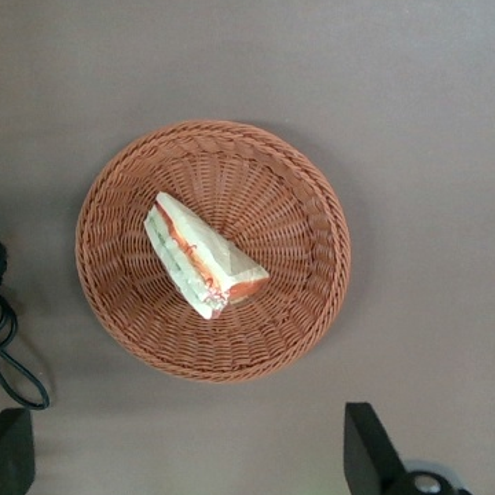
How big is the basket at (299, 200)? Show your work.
Real span ≈ 29.3 cm
Edges: (74, 252), (349, 252)
Span in the image = 349 - 74 = 275 px
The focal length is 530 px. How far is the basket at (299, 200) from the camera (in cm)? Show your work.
Depth = focal length × real span / span in the image = 530 × 29.3 / 275 = 56.5 cm
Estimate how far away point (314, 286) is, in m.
0.60
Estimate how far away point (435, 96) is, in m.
0.56
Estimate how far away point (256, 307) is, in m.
0.63
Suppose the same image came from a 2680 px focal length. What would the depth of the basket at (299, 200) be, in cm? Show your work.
Depth = focal length × real span / span in the image = 2680 × 29.3 / 275 = 285.5 cm
